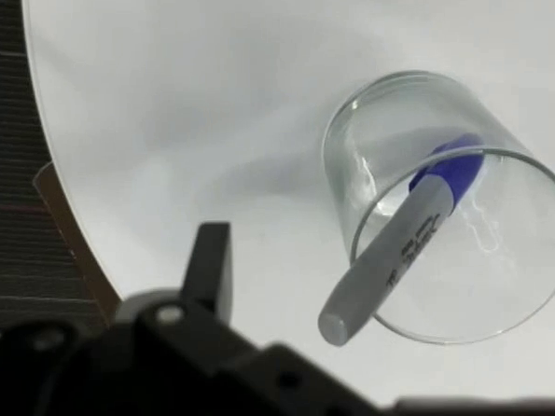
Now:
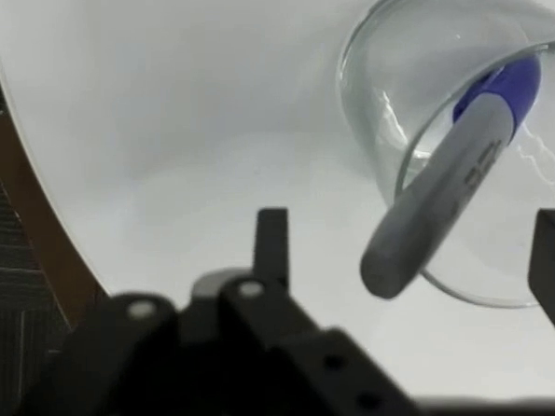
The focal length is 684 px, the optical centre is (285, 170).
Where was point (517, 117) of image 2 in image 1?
[456, 195]
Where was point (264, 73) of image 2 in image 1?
[261, 155]
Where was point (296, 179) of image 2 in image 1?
[286, 232]
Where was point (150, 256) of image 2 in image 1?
hidden
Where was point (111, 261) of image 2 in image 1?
hidden
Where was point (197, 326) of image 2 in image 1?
on the gripper
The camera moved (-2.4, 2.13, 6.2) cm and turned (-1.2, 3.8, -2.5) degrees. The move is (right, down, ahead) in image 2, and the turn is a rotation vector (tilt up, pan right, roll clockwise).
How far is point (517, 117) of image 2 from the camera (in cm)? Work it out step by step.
Match in image 1: (456, 195)
Lens distortion: small
With the camera's turn undone = (456, 195) rotated by (1.2, -3.8, 2.5) degrees = (408, 187)
Shift in x = 408 − 517 = -109 px
Pixels from centre = 408 − 285 = 123 px
Depth = (focal length × move right − pixels from centre × move ahead) / shift = (684 × (-2.4) − 123 × 6.2) / (-109) = (-1641.6 − 762.6) / (-109) = -2404.2 / (-109) = 22.1 cm
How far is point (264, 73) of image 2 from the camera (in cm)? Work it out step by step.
Match in image 1: (261, 155)
Lens distortion: small
With the camera's turn undone = (261, 155) rotated by (1.2, -3.8, 2.5) degrees = (216, 139)
Shift in y = 139 − 73 = 66 px
Pixels from centre = 139 − 170 = -31 px
Depth = (focal length × move down − pixels from centre × move ahead) / shift = (684 × 2.13 − (-31) × 6.2) / 66 = (1456.92 − (-192.2)) / 66 = 1649.12 / 66 = 25.0 cm
